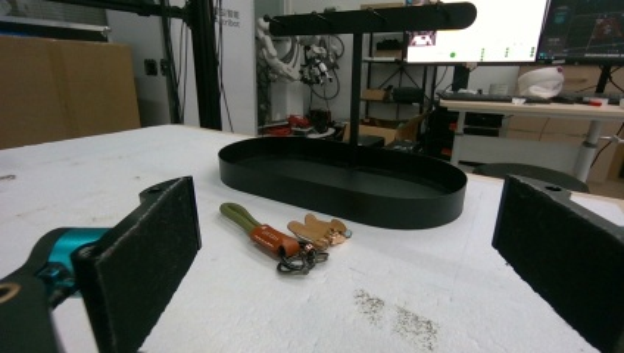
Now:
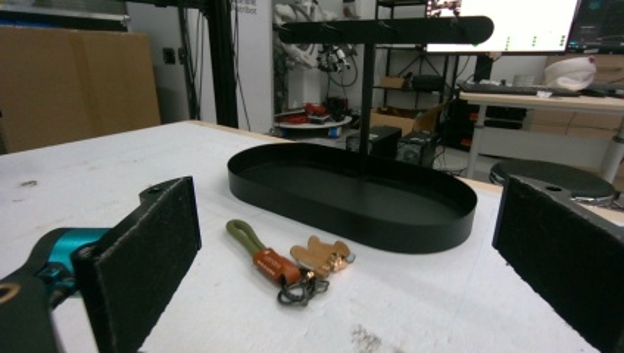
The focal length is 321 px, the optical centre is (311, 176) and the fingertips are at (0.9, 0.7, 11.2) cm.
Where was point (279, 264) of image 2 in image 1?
[277, 237]
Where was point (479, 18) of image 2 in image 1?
[463, 5]
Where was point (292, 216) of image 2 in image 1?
[285, 201]
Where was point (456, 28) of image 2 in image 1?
[442, 14]
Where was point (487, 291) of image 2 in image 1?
[484, 258]
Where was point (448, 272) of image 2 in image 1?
[444, 244]
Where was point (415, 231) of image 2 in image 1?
[410, 208]
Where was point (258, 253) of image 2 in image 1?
[254, 229]
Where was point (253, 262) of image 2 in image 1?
[250, 238]
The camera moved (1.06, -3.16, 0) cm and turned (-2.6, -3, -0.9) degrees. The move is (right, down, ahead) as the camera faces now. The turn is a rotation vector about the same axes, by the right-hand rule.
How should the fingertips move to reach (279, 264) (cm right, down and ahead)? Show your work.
In image 1: (277, 237)
Lens distortion: small
Corrected for the turn = (277, 237) rotated by (2.6, 3, 0.9) degrees = (293, 221)
Parallax in y = 221 - 264 = -43 px
Pixels from centre = 221 - 176 = 45 px
Depth = (focal length * move down - pixels from centre * move ahead) / parallax = (321 * (-3.16) - 45 * 0) / (-43) = (-1014.36 - 0) / (-43) = -1014.36 / (-43) = 23.6 cm
Right of the camera = (x - centre x) * depth / focal length = (279 - 311) * 23.6 / 321 = -2.4 cm
Down from the camera = (y - centre y) * depth / focal length = (264 - 176) * 23.6 / 321 = 6.5 cm
Offset = (right, down, depth) - fingertips = (-2.4, 6.5, 23.6) - (0.9, 0.7, 11.2) = (-3.3, 5.8, 12.4) cm
Between the fingers? no
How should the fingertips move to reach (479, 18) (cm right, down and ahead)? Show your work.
In image 1: (463, 5)
Lens distortion: small
Corrected for the turn = (463, 5) rotated by (2.6, 3, 0.9) degrees = (491, -17)
Parallax in y = -17 - 18 = -35 px
Pixels from centre = -17 - 176 = -193 px
Depth = (focal length * move down - pixels from centre * move ahead) / parallax = (321 * (-3.16) - (-193) * 0) / (-35) = (-1014.36 - 0) / (-35) = -1014.36 / (-35) = 29.0 cm
Right of the camera ~ 15.3 cm
Down from the camera ~ -14.4 cm
Offset = (right, down, depth) - fingertips = (15.3, -14.4, 29.0) - (0.9, 0.7, 11.2) = (14.4, -15.1, 17.8) cm
Between the fingers? no
